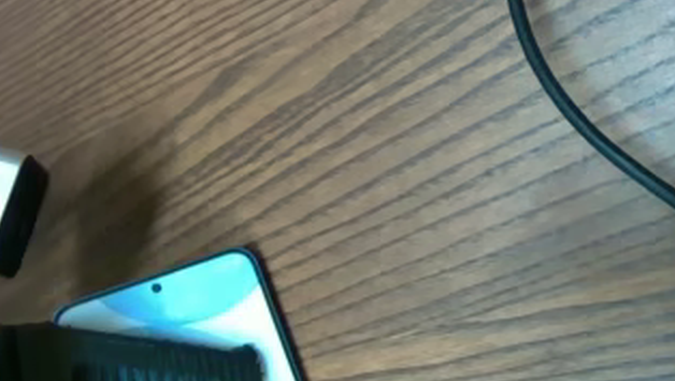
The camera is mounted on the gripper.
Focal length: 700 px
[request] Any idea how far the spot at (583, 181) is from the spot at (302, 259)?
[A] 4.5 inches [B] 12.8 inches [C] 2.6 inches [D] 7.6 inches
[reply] A
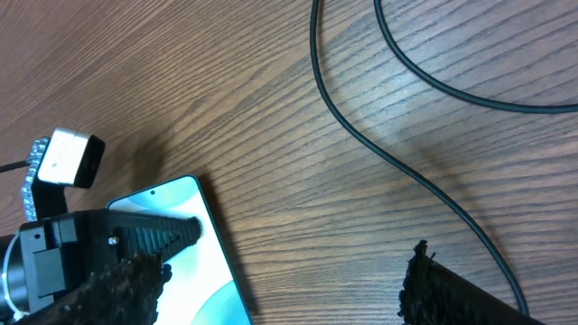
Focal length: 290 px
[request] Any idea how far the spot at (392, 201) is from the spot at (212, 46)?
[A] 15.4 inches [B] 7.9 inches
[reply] B
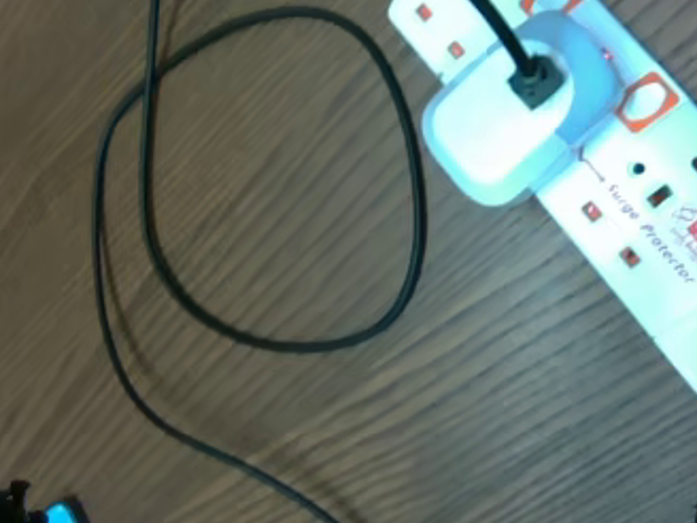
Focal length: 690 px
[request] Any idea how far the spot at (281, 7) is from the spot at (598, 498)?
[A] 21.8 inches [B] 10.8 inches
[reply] B
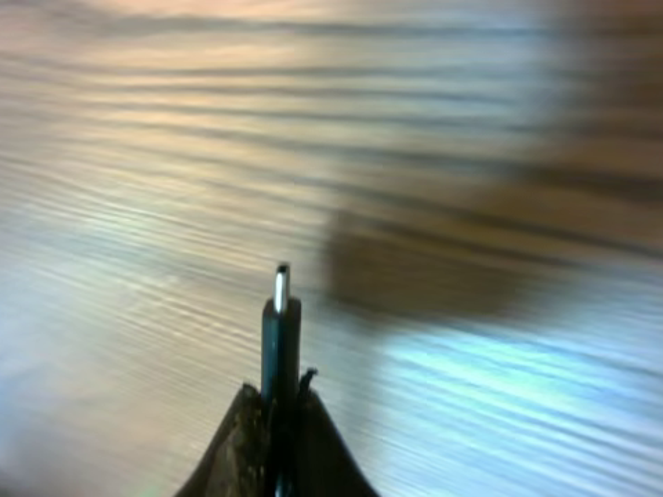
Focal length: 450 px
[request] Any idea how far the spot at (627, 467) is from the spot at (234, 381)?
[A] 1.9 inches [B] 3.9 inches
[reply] B
